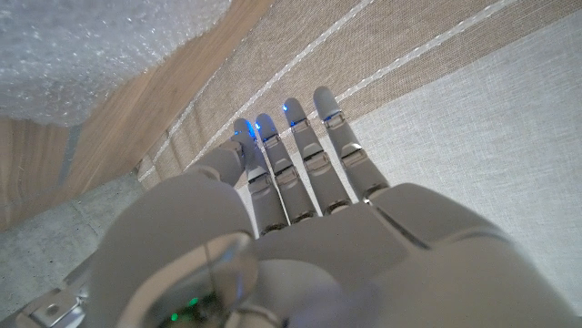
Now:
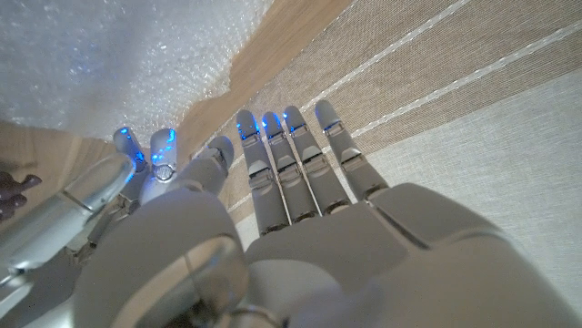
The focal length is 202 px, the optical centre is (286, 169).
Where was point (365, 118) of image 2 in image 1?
[357, 75]
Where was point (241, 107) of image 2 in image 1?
[217, 70]
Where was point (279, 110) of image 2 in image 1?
[261, 71]
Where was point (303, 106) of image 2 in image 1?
[287, 64]
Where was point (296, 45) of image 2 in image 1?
out of view
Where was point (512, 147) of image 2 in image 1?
[518, 97]
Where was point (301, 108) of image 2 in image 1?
[285, 67]
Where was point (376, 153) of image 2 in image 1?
[369, 114]
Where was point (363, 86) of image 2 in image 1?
[355, 35]
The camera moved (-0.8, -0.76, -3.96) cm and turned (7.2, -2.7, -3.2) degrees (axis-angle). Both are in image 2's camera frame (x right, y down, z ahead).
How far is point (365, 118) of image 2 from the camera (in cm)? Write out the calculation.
In image 1: (357, 75)
Lens distortion: small, but non-square pixels can throw off triangulation
Estimated depth: about 43.3 cm
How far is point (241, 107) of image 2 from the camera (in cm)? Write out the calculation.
In image 1: (217, 70)
Lens distortion: small, but non-square pixels can throw off triangulation
Estimated depth: about 55.7 cm
